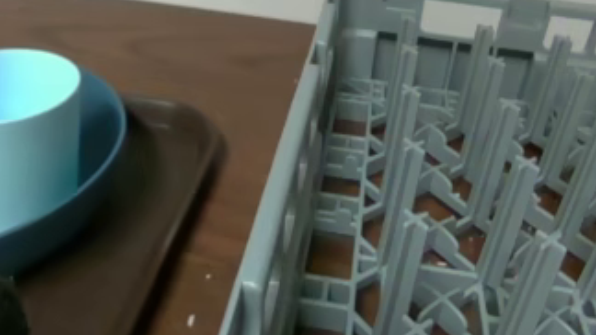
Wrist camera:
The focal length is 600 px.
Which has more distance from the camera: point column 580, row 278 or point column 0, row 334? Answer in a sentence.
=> As for point column 0, row 334 and point column 580, row 278, the farther away is point column 580, row 278.
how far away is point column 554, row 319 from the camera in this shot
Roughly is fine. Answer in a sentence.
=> Point column 554, row 319 sits 11 inches from the camera.
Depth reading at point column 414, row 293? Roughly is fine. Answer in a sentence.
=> Point column 414, row 293 lies at roughly 12 inches from the camera.
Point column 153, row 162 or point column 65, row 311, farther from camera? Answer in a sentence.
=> Checking point column 153, row 162 against point column 65, row 311, the farther from the camera turns out to be point column 153, row 162.
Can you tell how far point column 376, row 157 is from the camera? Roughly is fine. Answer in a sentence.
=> From the look of it, point column 376, row 157 is 16 inches from the camera.
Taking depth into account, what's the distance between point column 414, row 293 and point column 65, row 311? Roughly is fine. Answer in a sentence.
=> The distance from point column 414, row 293 to point column 65, row 311 is 7 inches.
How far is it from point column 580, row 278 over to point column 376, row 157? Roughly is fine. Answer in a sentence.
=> Measured in 3D, the distance from point column 580, row 278 to point column 376, row 157 is 6 inches.
